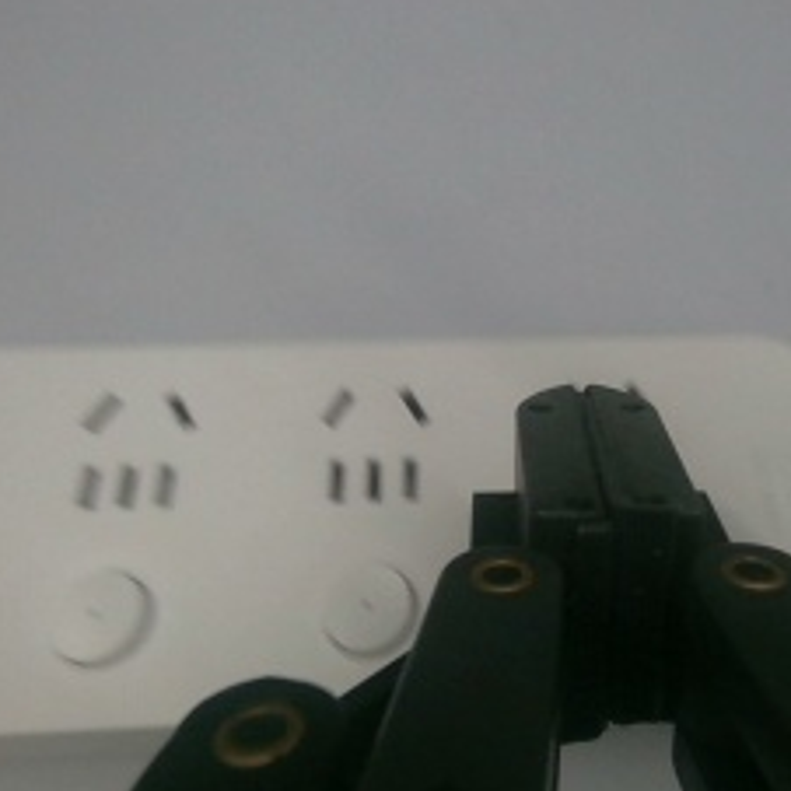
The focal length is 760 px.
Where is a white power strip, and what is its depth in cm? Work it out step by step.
Pixel: (82, 533)
Endpoints: (320, 349), (328, 685)
Span in pixels = sqrt((328 - 320)^2 + (685 - 349)^2) = 336 px
Physical span ≈ 6.0 cm
Depth = focal length * physical span / span in pixels = 760 * 6.0 / 336 = 13.6 cm
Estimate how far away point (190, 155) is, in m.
0.207
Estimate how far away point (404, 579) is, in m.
0.123
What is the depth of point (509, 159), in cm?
21.2
